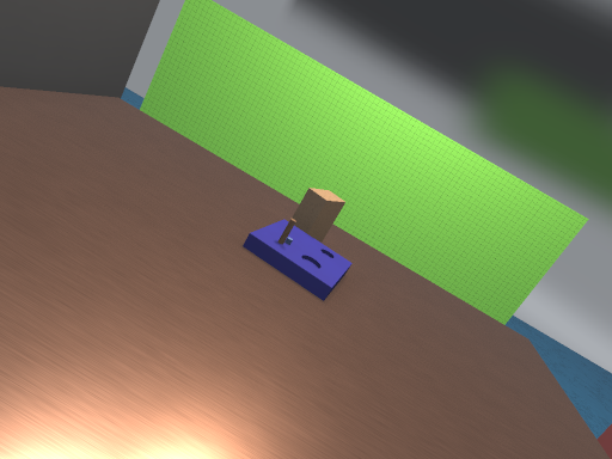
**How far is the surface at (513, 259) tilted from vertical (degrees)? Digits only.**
0

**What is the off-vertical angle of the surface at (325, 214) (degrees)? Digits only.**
1

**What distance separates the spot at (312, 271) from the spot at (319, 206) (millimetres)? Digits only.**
183

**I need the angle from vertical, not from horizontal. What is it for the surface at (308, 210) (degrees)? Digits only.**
0

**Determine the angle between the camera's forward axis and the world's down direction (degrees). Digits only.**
74

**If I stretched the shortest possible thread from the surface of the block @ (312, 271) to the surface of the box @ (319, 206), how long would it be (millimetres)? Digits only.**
9

